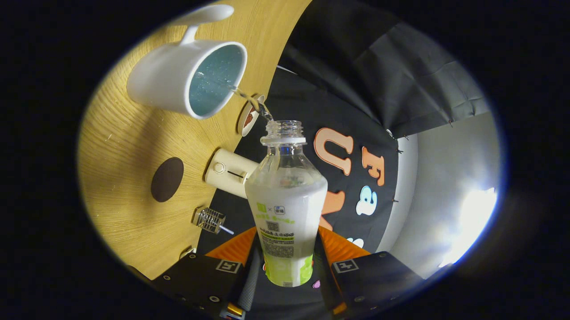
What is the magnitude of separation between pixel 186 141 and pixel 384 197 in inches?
51.82

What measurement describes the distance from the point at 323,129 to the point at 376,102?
63.8cm

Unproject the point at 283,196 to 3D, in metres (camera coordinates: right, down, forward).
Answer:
(-0.003, 0.020, 0.080)

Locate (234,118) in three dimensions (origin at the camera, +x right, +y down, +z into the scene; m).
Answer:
(-0.159, -0.157, 0.383)

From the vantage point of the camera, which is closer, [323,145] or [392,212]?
[323,145]

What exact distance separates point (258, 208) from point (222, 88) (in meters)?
0.109

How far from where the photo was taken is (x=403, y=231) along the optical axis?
1.466 metres

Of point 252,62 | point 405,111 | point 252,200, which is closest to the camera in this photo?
point 252,200

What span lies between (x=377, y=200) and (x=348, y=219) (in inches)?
14.84

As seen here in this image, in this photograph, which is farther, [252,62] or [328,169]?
[328,169]

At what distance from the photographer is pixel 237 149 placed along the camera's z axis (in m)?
0.654

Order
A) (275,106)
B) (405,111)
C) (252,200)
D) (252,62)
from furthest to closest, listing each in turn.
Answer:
1. (405,111)
2. (275,106)
3. (252,62)
4. (252,200)

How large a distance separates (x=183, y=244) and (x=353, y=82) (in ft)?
4.574

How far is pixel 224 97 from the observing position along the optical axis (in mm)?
98

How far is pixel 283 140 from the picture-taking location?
88 millimetres

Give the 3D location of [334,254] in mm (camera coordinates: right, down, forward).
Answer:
(32, 71, 80)

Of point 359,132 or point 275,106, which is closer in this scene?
point 275,106

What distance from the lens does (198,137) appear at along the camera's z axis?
0.735 feet

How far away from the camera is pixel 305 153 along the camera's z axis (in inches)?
30.80

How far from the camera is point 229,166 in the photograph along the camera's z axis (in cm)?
36.8

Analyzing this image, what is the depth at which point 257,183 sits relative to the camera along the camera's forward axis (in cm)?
8.7

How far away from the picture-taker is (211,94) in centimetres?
9.1

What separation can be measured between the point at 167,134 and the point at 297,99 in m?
0.878
